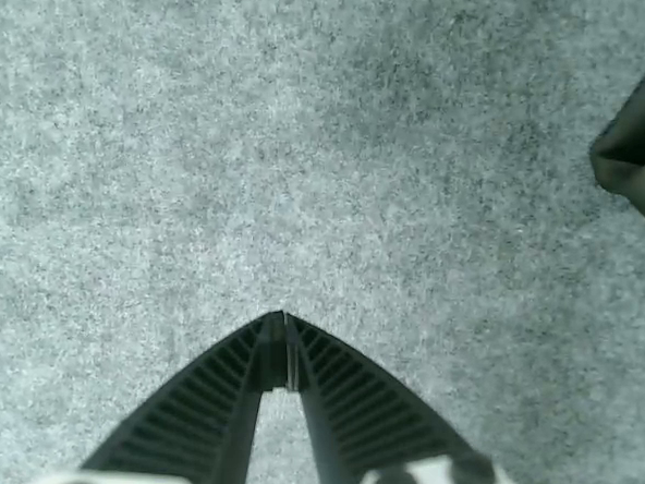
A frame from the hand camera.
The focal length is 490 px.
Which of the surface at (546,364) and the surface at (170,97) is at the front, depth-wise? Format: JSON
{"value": "surface at (170,97)"}
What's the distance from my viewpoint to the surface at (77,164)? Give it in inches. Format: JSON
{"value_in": 7.7}
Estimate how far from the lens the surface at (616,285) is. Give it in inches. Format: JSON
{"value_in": 8.3}
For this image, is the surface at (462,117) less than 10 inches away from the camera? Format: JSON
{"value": true}
